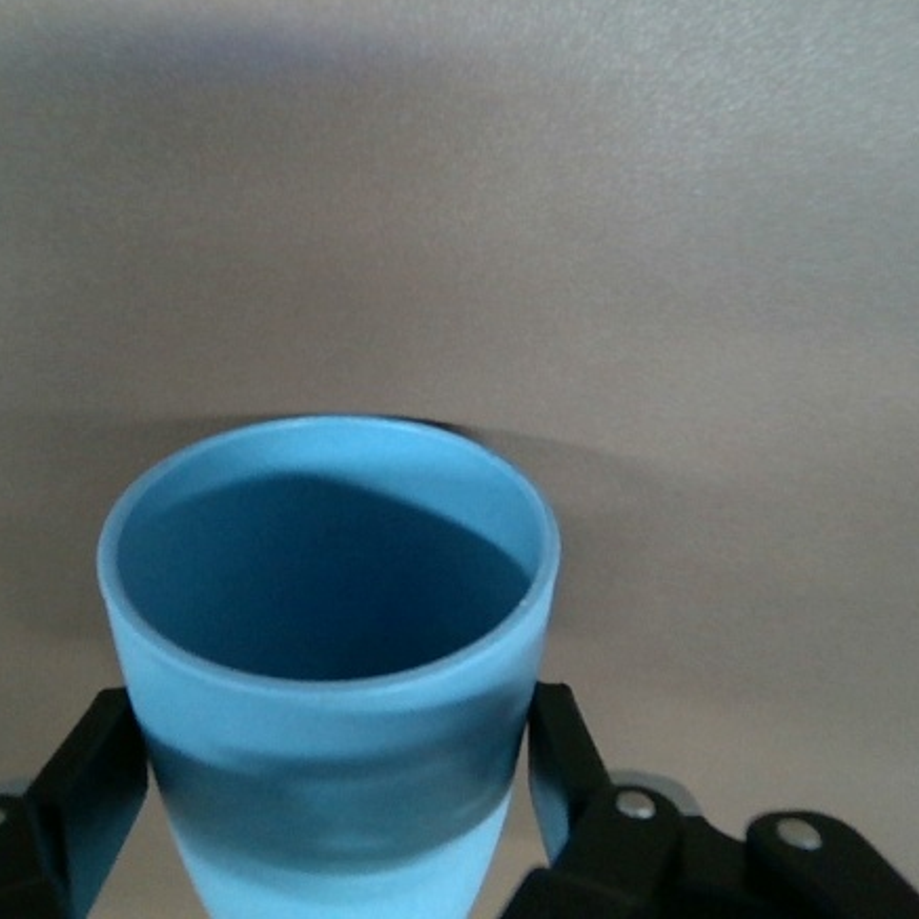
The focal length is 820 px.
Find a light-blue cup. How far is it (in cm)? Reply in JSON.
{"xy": [327, 583], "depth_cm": 18.1}
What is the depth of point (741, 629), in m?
0.19
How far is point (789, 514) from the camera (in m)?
0.17
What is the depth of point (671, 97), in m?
0.14
